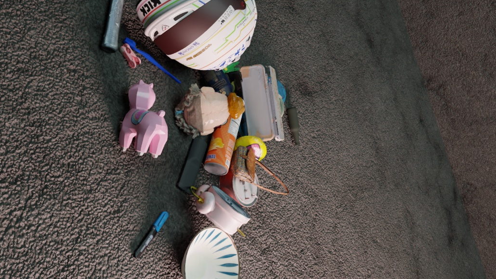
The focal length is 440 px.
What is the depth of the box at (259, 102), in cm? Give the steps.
Edge pixels: (258, 64), (268, 140)
Physical size across the line of sight ≈ 22.0 cm
Size in pixels = √((268 − 258)² + (140 − 64)²) = 77 px
Depth = focal length × physical size / size in pixels = 440 × 22.0 / 77 = 125.7 cm
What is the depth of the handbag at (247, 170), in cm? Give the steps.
Edge pixels: (239, 146), (284, 195)
Physical size across the line of sight ≈ 17.1 cm
Size in pixels = √((284 − 239)² + (195 − 146)²) = 67 px
Depth = focal length × physical size / size in pixels = 440 × 17.1 / 67 = 112.3 cm
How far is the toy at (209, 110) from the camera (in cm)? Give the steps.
Edge pixels: (174, 109), (244, 109)
Physical size across the line of sight ≈ 17.2 cm
Size in pixels = 244 − 174 = 70 px
Depth = focal length × physical size / size in pixels = 440 × 17.2 / 70 = 108.1 cm
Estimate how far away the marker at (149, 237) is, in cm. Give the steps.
Edge pixels: (167, 211), (135, 257)
Physical size across the line of sight ≈ 11.8 cm
Size in pixels = √((167 − 135)² + (257 − 211)²) = 56 px
Depth = focal length × physical size / size in pixels = 440 × 11.8 / 56 = 92.7 cm
